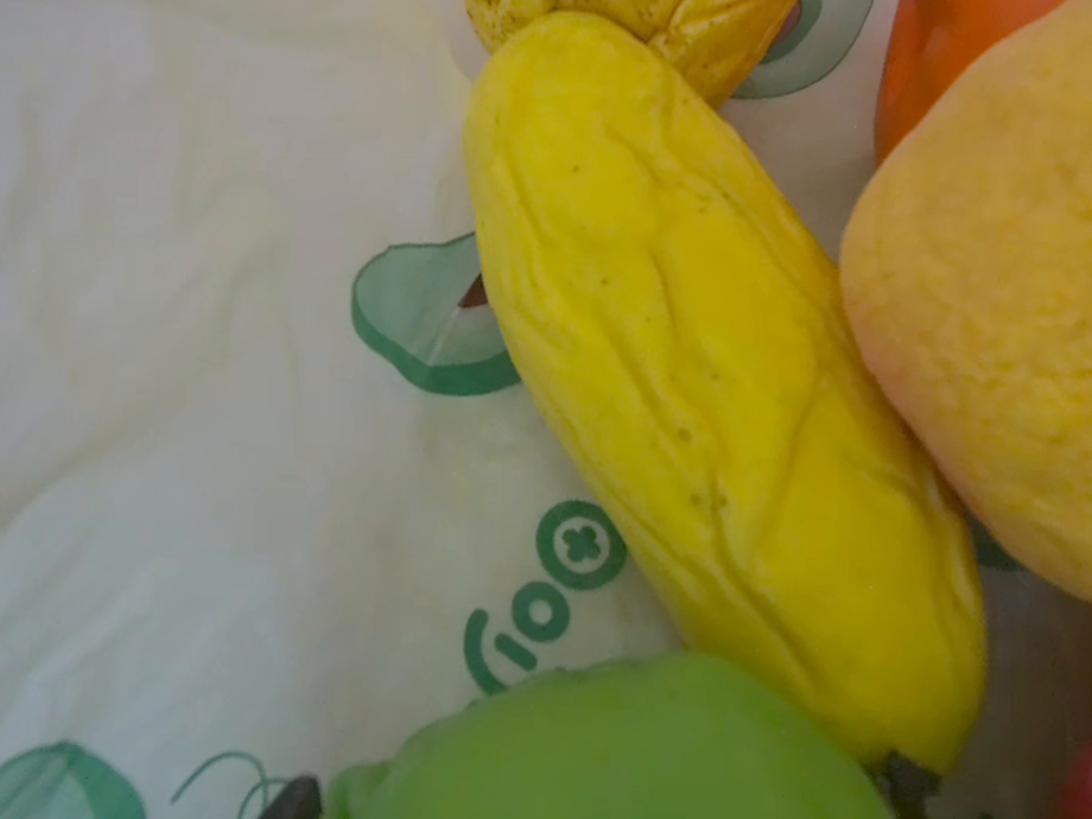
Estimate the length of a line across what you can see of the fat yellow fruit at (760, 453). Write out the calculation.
True size ≈ 11.3 cm
Endpoints: (503, 48), (952, 756)
Size in pixels = sqrt((952 - 503)^2 + (756 - 48)^2) = 838 px
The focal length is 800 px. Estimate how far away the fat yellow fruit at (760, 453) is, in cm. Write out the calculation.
Depth = focal length * true size / size in pixels = 800 * 11.3 / 838 = 10.8 cm
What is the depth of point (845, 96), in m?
0.185
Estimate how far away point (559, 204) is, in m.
0.114
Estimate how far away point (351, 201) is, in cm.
17.9
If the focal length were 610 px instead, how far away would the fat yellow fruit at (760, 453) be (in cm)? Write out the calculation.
Depth = focal length * true size / size in pixels = 610 * 11.3 / 838 = 8.2 cm
